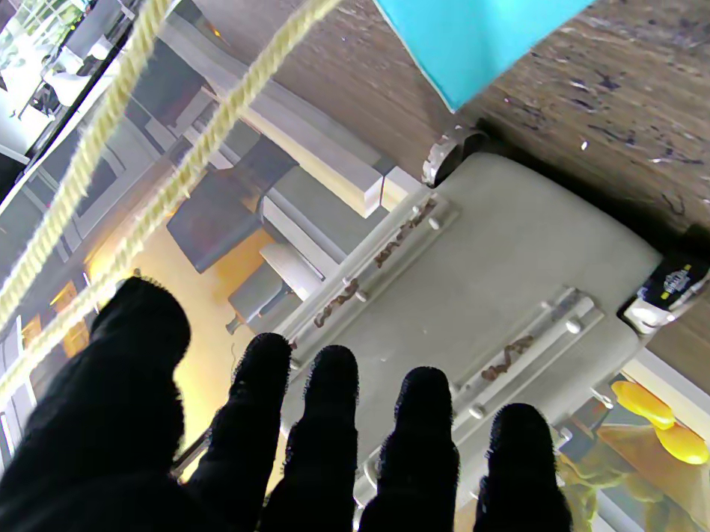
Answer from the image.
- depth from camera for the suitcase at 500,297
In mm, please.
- 284 millimeters
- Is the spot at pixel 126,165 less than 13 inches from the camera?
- No
